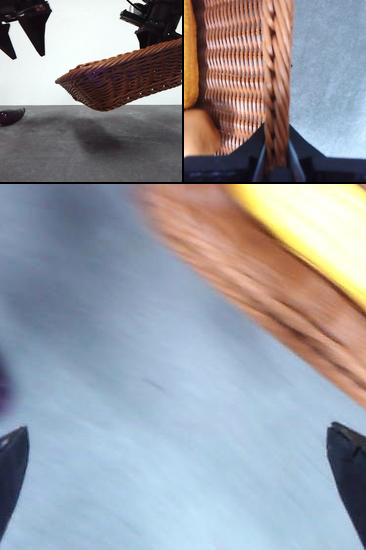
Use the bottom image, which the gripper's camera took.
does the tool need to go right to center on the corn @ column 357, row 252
yes
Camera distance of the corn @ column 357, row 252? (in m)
around 0.209 m
